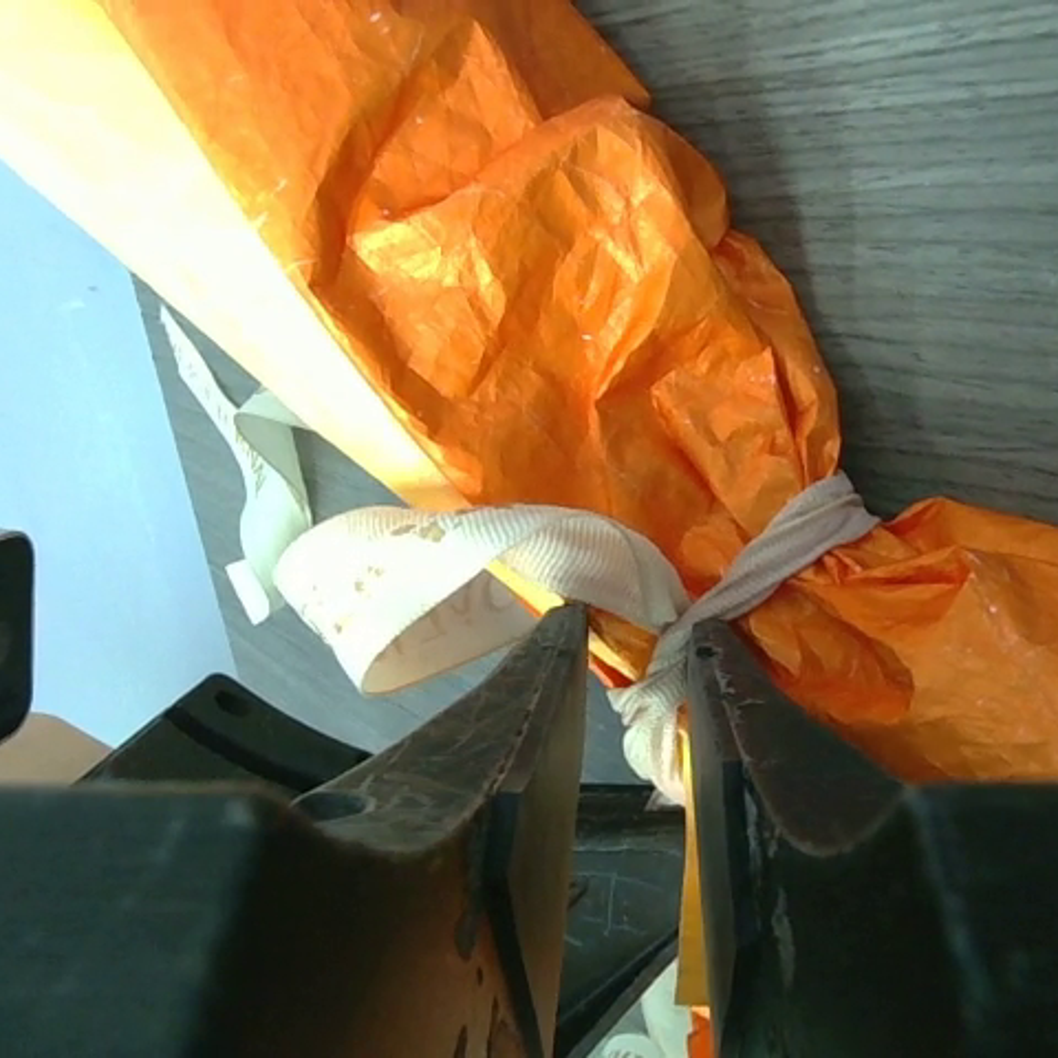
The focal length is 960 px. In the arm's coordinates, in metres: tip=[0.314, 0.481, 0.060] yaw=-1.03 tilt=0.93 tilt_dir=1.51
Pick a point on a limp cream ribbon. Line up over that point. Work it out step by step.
Limp cream ribbon: pixel (378, 574)
Going straight down, the gripper lands at: (663, 627)
Error right in the picture ≈ -0.035 m
Error up in the picture ≈ 0.006 m
Picture right, in the arm's axes = (cos(yaw), sin(yaw)) = (cos(-1.03), sin(-1.03)) = (0.515, -0.857)
Picture up, in the arm's axes = (-sin(yaw), cos(yaw)) = (0.857, 0.515)
Move = error right × picture right + error up × picture up = -0.035 × (0.515, -0.857) + 0.006 × (0.857, 0.515) = (-0.013, 0.033) m
Target = tip + move = (0.314, 0.481) + (-0.013, 0.033) = (0.301, 0.514) m
Length of the move = √((-0.013)² + 0.033²) = 0.035 m
Lined up already (within 0.02 m)? 0.035 ≥ 0.02, so no
